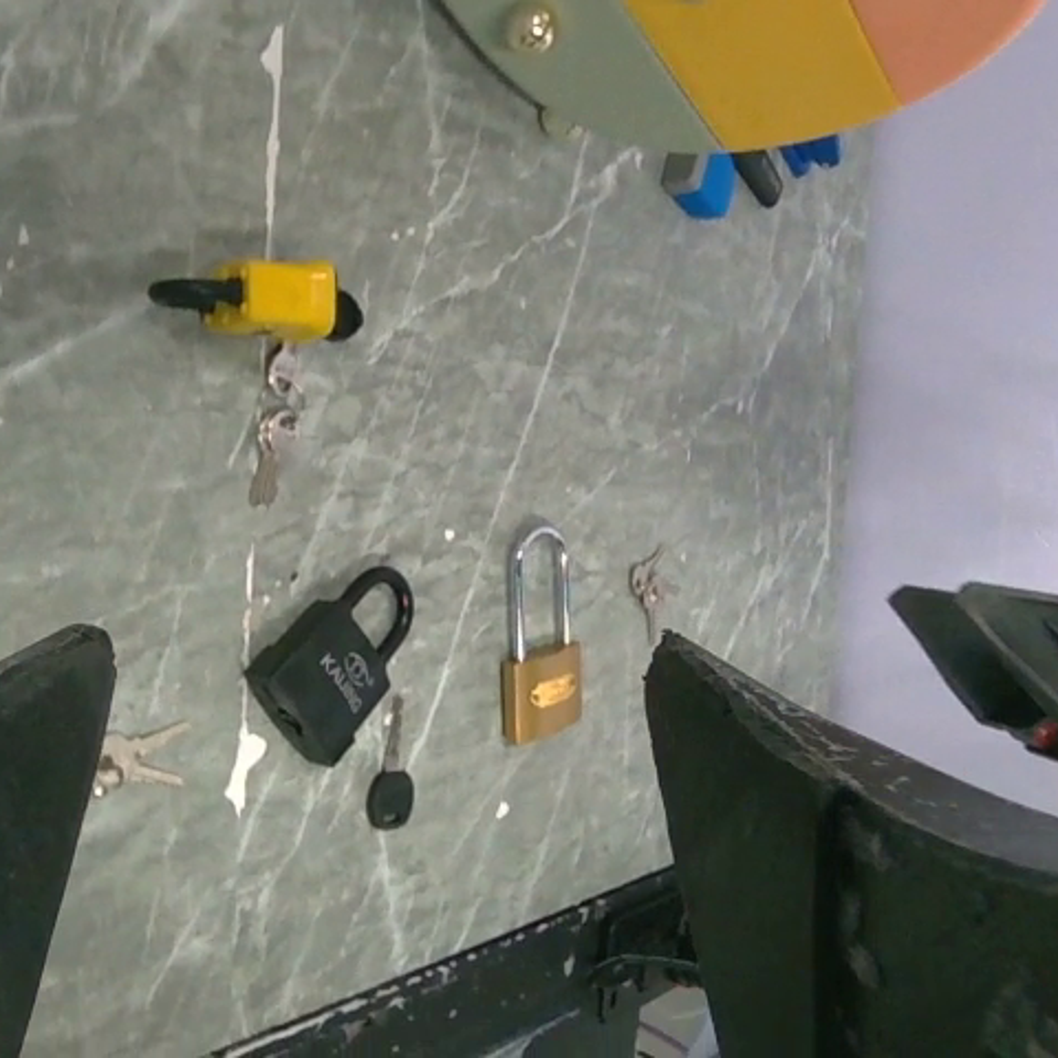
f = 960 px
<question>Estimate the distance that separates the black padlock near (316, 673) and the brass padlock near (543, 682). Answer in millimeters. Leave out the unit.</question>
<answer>169</answer>
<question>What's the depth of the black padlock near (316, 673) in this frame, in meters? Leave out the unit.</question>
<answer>0.394</answer>
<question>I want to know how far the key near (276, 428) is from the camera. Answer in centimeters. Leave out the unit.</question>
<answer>40.0</answer>
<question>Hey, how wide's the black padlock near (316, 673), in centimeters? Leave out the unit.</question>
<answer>5.1</answer>
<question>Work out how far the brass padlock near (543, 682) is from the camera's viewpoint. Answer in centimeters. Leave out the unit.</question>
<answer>51.9</answer>
